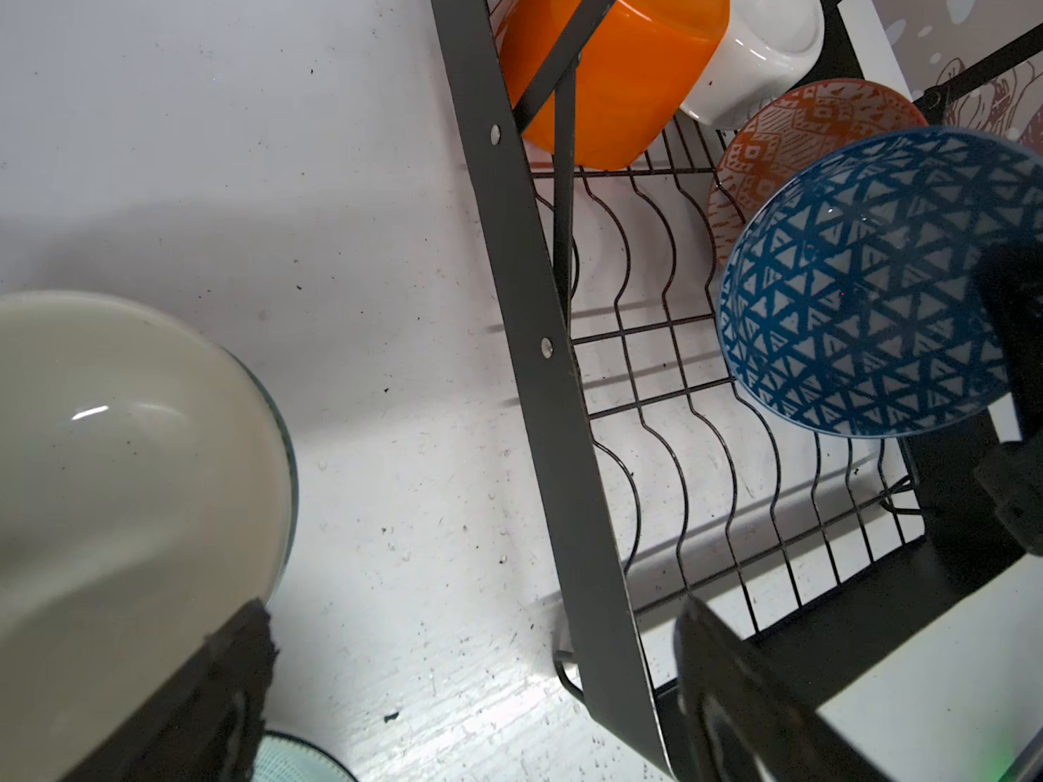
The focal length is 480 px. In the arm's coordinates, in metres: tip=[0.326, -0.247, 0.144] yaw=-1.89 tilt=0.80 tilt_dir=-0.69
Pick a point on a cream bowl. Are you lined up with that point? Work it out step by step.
Cream bowl: at (16, 508)
Going straight down, the gripper lands at: (363, 550)
Error right in the image ≈ -0.118 m
Error up in the image ≈ 0.019 m
Image right, in the arm's axes = (cos(yaw), sin(yaw)) = (cos(-1.89), sin(-1.89)) = (-0.314, -0.949)
Image up, in the arm's axes = (-sin(yaw), cos(yaw)) = (0.949, -0.314)
Move = error right × image right + error up × image up = -0.118 × (-0.314, -0.949) + 0.019 × (0.949, -0.314) = (0.055, 0.106) m
Target = tip + move = (0.326, -0.247) + (0.055, 0.106) = (0.381, -0.141) m
Length of the move = √(0.055² + 0.106²) = 0.119 m
Lined up (within 0.02 m)? 0.119 ≥ 0.02, so no
